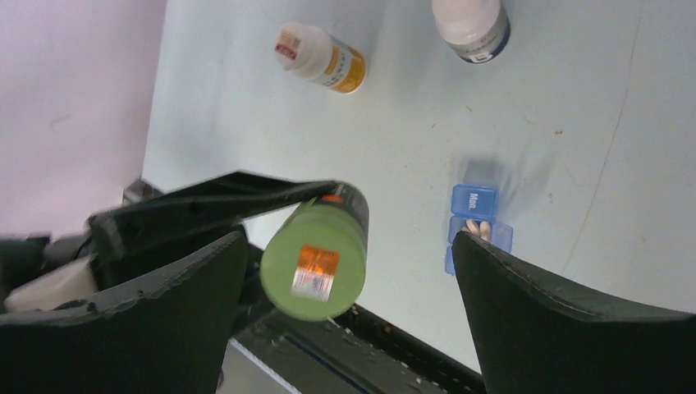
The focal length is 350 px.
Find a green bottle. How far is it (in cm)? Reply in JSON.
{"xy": [315, 254], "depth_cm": 16.3}
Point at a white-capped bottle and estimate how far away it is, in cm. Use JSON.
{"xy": [472, 22], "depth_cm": 26.0}
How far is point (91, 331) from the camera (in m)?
0.061
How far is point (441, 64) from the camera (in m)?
0.351
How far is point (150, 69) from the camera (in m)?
0.647
